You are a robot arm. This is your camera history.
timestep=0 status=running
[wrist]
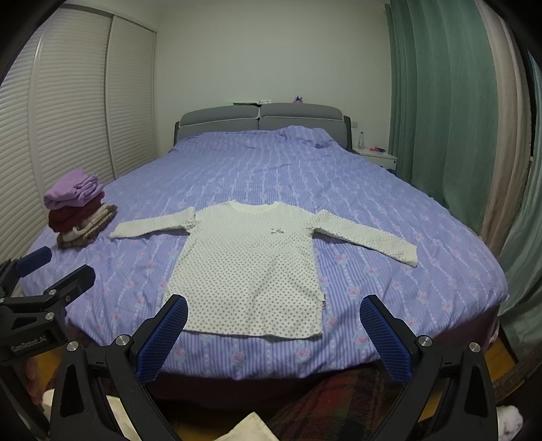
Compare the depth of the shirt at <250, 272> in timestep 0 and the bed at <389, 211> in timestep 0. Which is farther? the bed
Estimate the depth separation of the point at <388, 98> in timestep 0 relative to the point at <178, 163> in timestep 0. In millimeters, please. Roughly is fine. 717 millimetres
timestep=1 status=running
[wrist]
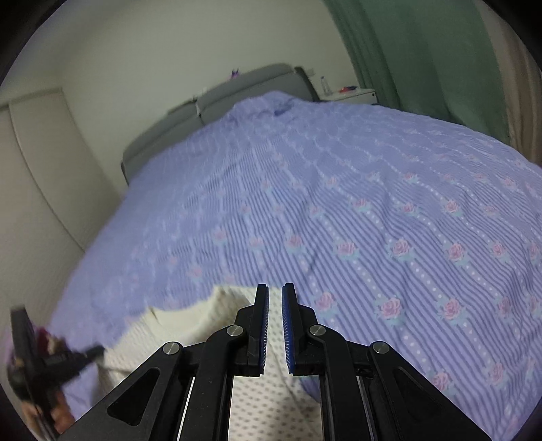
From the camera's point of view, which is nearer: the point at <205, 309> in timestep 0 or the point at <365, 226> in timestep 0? the point at <205, 309> in timestep 0
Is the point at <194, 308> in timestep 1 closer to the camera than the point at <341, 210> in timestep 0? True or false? true
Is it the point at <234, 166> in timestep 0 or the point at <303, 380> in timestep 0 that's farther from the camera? the point at <234, 166> in timestep 0
